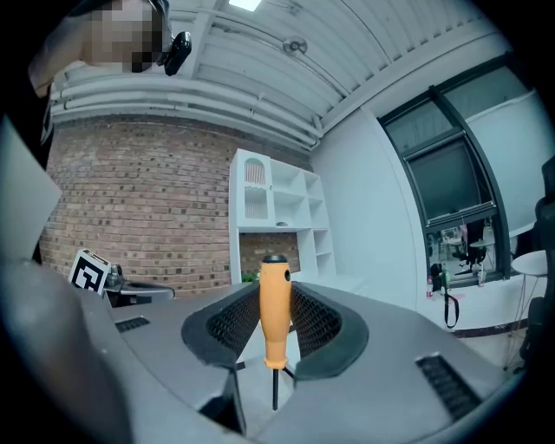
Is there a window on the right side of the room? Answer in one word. Yes
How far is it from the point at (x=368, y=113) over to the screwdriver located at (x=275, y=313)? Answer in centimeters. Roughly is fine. Around 213cm
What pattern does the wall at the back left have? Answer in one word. Brick
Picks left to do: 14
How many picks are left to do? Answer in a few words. 14 picks
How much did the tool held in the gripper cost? I can't tell its price from the photo.
